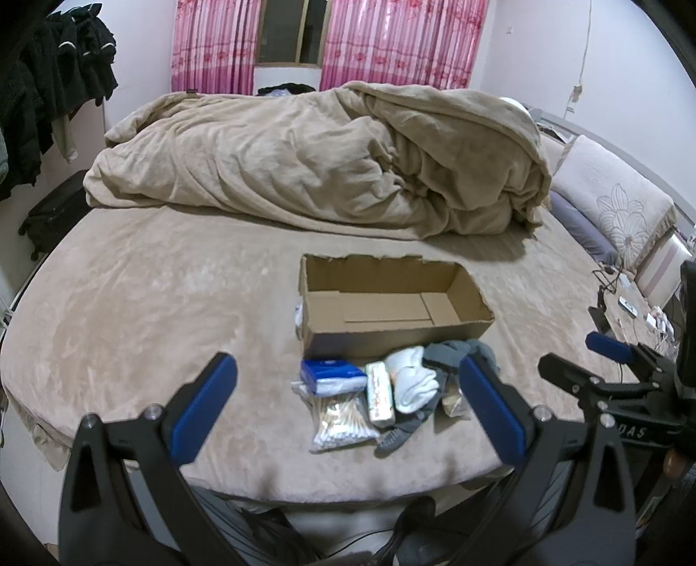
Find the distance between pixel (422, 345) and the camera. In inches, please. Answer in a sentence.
The z-distance from the camera to pixel (422, 345) is 12.9 inches.
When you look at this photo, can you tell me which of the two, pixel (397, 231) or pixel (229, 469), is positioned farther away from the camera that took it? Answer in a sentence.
Comparing how far pixel (397, 231) and pixel (229, 469) are from the camera, the farther is pixel (397, 231).
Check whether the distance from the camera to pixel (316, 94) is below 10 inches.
no
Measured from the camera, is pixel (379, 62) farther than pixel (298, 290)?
yes
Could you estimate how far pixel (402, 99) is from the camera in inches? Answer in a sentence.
Pixel (402, 99) is at a depth of 16.6 inches.
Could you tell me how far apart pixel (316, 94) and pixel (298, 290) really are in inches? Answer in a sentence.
The distance separating pixel (316, 94) and pixel (298, 290) is roughly 22.2 inches.
